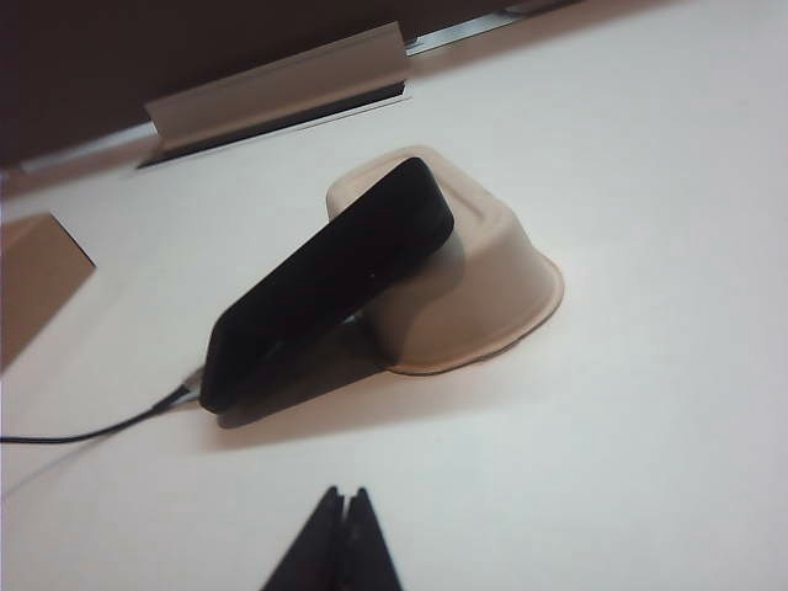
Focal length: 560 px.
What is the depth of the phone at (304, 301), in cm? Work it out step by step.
Real size ≈ 16.7 cm
Edges: (200, 390), (438, 189)
Size in pixels = √((438 - 200)² + (390 - 189)²) = 312 px
Distance from the camera = focal length · real size / size in pixels = 560 · 16.7 / 312 = 30.0 cm
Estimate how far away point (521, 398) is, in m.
0.258
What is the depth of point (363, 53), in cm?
70.4
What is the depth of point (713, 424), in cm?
22.0
